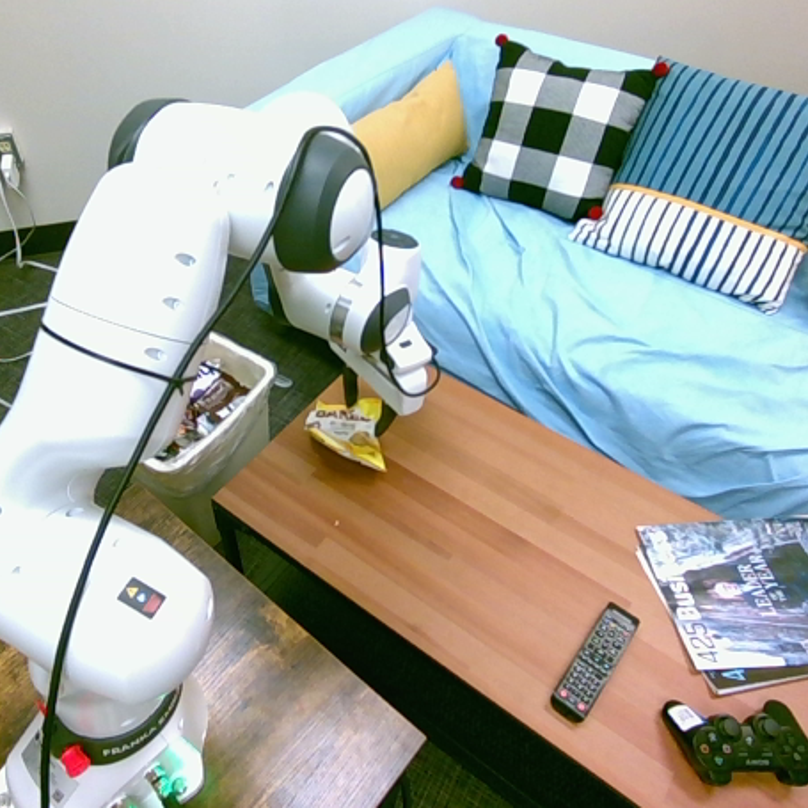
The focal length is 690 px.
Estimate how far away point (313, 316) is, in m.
0.897
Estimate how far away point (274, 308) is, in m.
0.918
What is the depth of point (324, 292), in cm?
88.8
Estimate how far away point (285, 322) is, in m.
0.932
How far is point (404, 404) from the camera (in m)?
1.006
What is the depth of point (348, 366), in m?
1.127
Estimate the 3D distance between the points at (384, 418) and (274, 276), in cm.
34.0
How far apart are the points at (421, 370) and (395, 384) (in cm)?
4.6
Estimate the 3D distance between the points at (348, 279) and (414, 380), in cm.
19.3
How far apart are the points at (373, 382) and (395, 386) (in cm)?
5.5
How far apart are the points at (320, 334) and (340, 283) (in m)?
0.074
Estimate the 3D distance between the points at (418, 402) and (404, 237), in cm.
24.7
